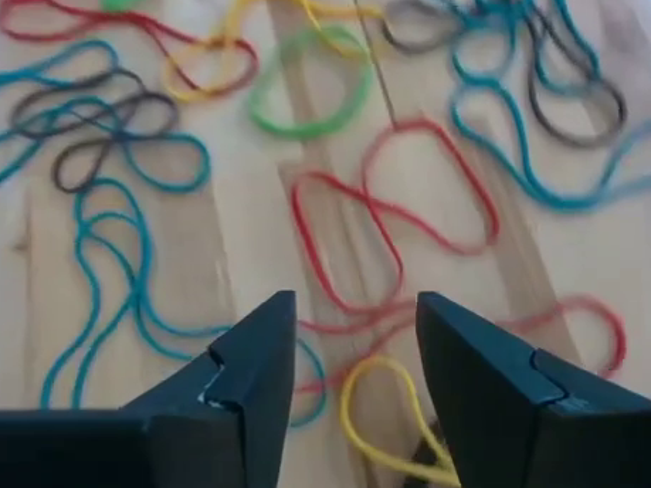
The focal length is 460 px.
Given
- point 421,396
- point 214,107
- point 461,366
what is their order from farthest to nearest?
point 214,107
point 421,396
point 461,366

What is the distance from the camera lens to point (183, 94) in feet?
0.74

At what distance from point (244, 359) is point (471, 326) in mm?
42

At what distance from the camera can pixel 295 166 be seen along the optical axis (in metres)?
0.21

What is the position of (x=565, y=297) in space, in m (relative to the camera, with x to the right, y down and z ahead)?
(0.097, 0.021, 0.187)

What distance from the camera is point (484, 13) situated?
22.7 cm

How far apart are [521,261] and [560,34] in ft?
0.38

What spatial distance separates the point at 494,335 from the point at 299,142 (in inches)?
5.98

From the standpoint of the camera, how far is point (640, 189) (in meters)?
0.20

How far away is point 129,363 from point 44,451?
0.17 meters

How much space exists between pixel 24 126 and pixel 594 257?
0.887ft

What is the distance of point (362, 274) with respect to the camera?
0.20 m

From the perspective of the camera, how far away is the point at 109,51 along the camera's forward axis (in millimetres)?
234

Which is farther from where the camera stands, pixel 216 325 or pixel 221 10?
pixel 221 10

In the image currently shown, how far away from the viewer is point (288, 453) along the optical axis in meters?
0.18

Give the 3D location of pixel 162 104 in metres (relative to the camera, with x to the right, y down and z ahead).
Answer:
(-0.080, -0.068, 0.223)

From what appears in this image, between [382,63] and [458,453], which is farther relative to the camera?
[382,63]

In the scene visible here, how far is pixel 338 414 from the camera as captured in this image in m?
0.18

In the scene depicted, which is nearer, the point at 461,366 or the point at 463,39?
the point at 461,366

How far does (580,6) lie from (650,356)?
0.17 m

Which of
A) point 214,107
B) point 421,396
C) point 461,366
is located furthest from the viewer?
point 214,107

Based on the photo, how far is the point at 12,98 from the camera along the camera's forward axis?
230 millimetres

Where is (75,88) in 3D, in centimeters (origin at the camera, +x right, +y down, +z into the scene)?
(-12.6, -7.8, 22.9)
